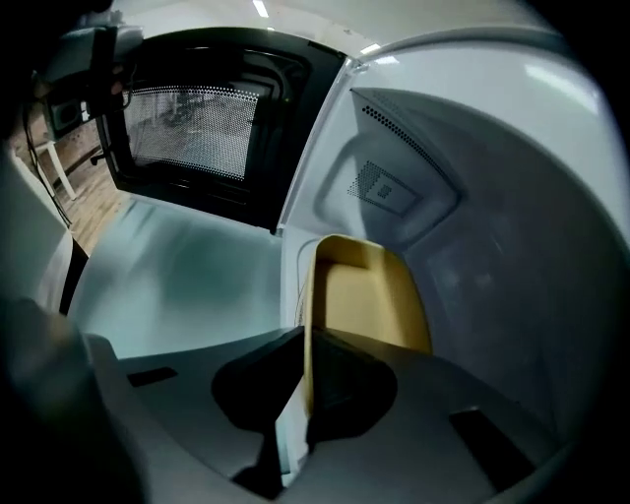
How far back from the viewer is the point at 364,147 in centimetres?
13.4

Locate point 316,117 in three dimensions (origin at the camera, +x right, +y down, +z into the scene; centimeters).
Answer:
(0.3, -12.9, 11.3)

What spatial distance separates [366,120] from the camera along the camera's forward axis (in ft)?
0.356

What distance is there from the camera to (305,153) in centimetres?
14.0

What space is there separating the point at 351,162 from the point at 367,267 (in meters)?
0.118

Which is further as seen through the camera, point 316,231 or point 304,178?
point 316,231

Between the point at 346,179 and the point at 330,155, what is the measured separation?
0.040 m

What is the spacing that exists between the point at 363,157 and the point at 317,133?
0.057 metres

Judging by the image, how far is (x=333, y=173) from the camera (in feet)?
0.528

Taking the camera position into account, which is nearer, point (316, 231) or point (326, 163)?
point (326, 163)

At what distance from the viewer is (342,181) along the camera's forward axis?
172 mm

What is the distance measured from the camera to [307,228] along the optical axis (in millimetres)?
243

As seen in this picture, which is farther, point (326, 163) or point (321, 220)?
point (321, 220)

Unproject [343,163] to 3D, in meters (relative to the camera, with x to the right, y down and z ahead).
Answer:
(0.033, -0.099, 0.151)

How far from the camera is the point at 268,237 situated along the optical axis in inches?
10.35

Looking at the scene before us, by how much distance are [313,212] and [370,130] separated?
127mm

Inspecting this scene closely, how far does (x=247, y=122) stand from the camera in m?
0.130
